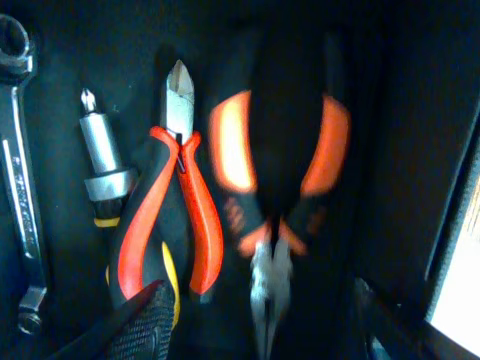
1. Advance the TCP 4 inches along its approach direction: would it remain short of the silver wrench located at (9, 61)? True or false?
false
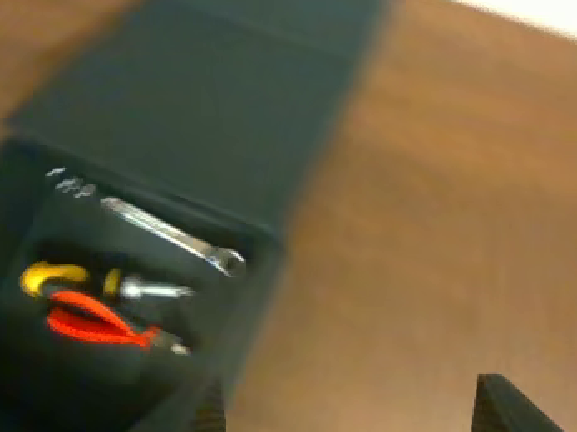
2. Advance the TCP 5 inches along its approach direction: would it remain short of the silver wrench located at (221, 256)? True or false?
true
